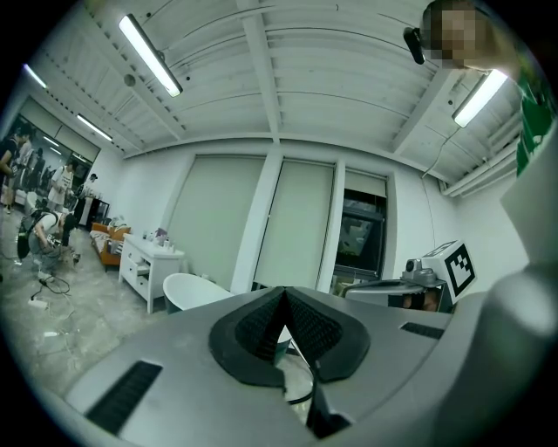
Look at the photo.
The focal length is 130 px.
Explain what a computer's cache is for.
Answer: A cache keeps recently or frequently used data close at hand so the computer can get to it faster.
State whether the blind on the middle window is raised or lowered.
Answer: Lowered
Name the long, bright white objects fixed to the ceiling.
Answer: Tube lights
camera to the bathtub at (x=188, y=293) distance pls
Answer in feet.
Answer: 3.8 feet
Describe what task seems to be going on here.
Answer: Someone seems to be operating or testing a gripper in a room where other people are also busy, but the exact task isn't clear.
